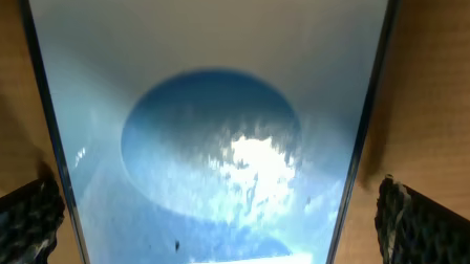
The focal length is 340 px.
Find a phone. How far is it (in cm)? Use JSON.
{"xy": [208, 30], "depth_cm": 7.5}
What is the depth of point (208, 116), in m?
0.08
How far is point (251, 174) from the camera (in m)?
0.09
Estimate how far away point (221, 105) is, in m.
0.08
